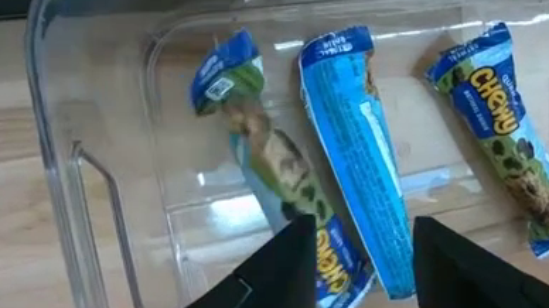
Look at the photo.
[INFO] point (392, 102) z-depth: 8.5 in
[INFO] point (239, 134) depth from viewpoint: 7.3 in
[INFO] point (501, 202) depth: 9.4 in
